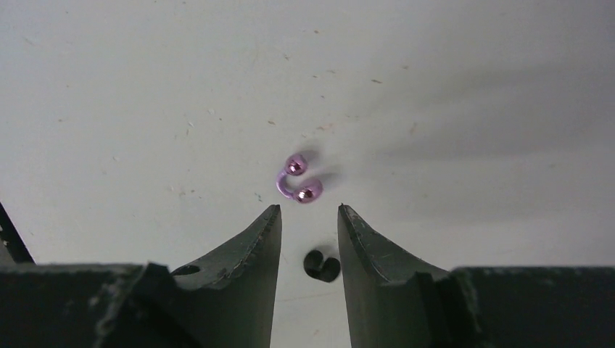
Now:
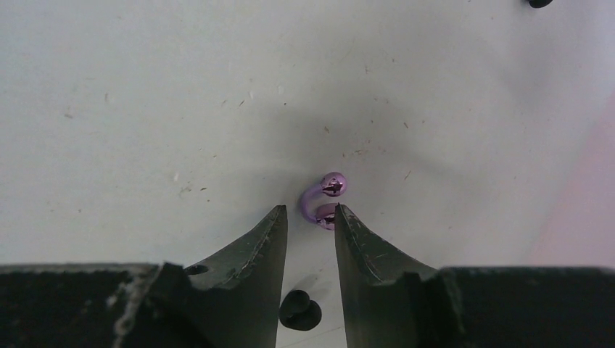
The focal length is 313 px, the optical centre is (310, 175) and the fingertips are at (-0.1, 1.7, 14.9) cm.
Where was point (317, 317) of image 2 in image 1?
[336, 270]
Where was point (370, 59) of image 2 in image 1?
[286, 46]
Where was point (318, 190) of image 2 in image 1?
[287, 171]
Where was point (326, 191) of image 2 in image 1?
[294, 170]
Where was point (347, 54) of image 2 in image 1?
[257, 56]
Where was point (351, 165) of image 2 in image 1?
[318, 141]
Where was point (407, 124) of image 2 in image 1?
[377, 80]
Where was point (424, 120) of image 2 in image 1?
[405, 66]
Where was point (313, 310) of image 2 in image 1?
[333, 265]
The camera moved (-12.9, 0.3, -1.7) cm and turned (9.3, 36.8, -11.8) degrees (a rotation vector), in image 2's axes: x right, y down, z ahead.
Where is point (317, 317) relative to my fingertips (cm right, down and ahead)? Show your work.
Match in image 1: (336, 270)
Lens distortion: small
Corrected for the turn = (336, 270) rotated by (-9.3, -36.8, 11.8) degrees = (73, 337)
Parallax in x = 73 - 317 = -244 px
Pixels from centre = 73 - 310 = -237 px
Depth = (focal length × move right - pixels from centre × move ahead) / parallax = (313 × (-12.9) - (-237) × (-1.7)) / (-244) = (-4037.7 - 402.9) / (-244) = -4440.6 / (-244) = 18.2 cm
Right of the camera = (x - centre x) × depth / focal length = (317 - 310) × 18.2 / 313 = 0.4 cm
Down from the camera = (y - centre y) × depth / focal length = (317 - 175) × 18.2 / 313 = 8.3 cm
Offset = (right, down, depth) - fingertips = (0.4, 8.3, 18.2) - (-0.1, 1.7, 14.9) = (0.5, 6.6, 3.3) cm
Would closing now pinch that exact spot? no
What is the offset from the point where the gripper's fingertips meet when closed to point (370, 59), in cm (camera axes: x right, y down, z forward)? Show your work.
Match in image 1: (286, 46)
Lens distortion: small
Corrected for the turn = (286, 46) rotated by (-9.3, -36.8, 11.8) degrees = (81, 51)
Parallax in x = 81 - 370 = -289 px
Pixels from centre = 81 - 310 = -229 px
Depth = (focal length × move right - pixels from centre × move ahead) / parallax = (313 × (-12.9) - (-229) × (-1.7)) / (-289) = (-4037.7 - 389.3) / (-289) = -4427 / (-289) = 15.3 cm
Right of the camera = (x - centre x) × depth / focal length = (370 - 310) × 15.3 / 313 = 2.9 cm
Down from the camera = (y - centre y) × depth / focal length = (59 - 175) × 15.3 / 313 = -5.7 cm
Offset = (right, down, depth) - fingertips = (2.9, -5.7, 15.3) - (-0.1, 1.7, 14.9) = (3.0, -7.4, 0.4) cm
Would closing now pinch that exact spot? no
